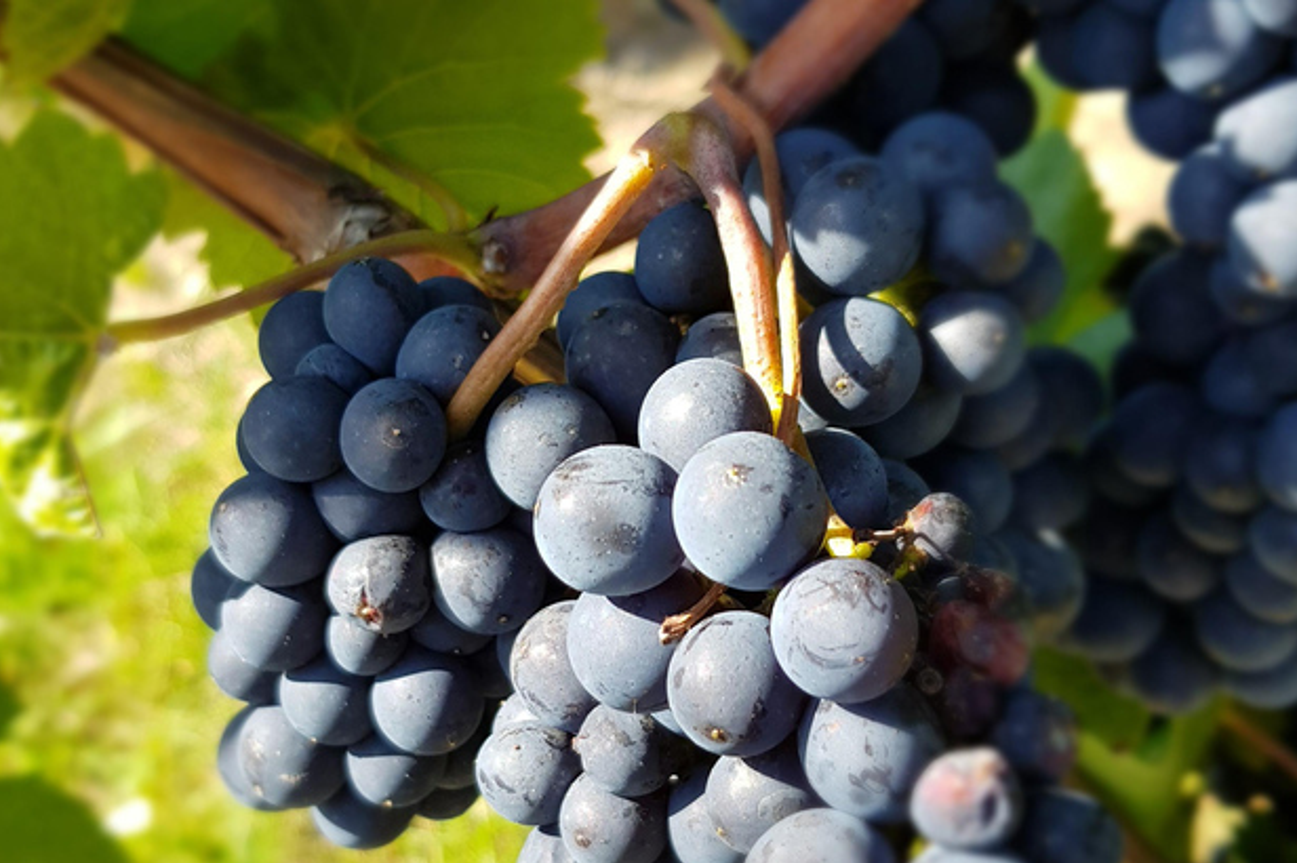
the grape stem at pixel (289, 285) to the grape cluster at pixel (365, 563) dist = 0.040 meters
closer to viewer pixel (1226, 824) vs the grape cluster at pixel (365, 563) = The grape cluster at pixel (365, 563)
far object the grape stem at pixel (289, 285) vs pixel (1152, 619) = Pixel (1152, 619)
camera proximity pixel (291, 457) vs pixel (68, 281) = Pixel (291, 457)
